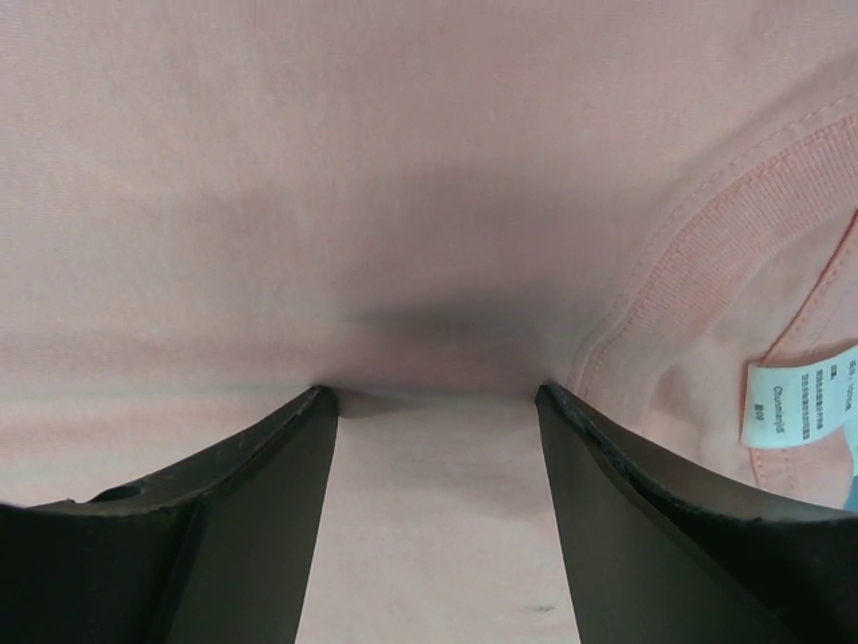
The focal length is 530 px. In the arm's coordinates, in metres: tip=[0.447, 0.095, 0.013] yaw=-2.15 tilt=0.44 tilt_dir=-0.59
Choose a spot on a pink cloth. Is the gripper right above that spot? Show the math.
Pink cloth: pixel (472, 201)
Spot straight below the gripper: (434, 389)
Error right in the picture ≈ 0.009 m
Error up in the picture ≈ 0.054 m
Picture right, in the arm's axes = (cos(yaw), sin(yaw)) = (cos(-2.15), sin(-2.15)) = (-0.547, -0.837)
Picture up, in the arm's axes = (-sin(yaw), cos(yaw)) = (0.837, -0.547)
Move = error right × picture right + error up × picture up = 0.009 × (-0.547, -0.837) + 0.054 × (0.837, -0.547) = (0.040, -0.037) m
New position = tip + move = (0.447, 0.095) + (0.040, -0.037) = (0.487, 0.058) m
Length of the move = √(0.040² + (-0.037)²) = 0.054 m
Lined up (within 0.02 m)? 0.054 ≥ 0.02, so no
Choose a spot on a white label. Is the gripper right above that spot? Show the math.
White label: pixel (797, 405)
Spot straight below the gripper: (434, 389)
Error right in the picture ≈ 0.107 m
Error up in the picture ≈ -0.006 m
Picture right, in the arm's axes = (cos(yaw), sin(yaw)) = (cos(-2.15), sin(-2.15)) = (-0.547, -0.837)
Picture up, in the arm's axes = (-sin(yaw), cos(yaw)) = (0.837, -0.547)
Move = error right × picture right + error up × picture up = 0.107 × (-0.547, -0.837) + (-0.006) × (0.837, -0.547) = (-0.064, -0.086) m
New position = tip + move = (0.447, 0.095) + (-0.064, -0.086) = (0.383, 0.009) m
Length of the move = √((-0.064)² + (-0.086)²) = 0.107 m
Lined up (within 0.02 m)? 0.107 ≥ 0.02, so no
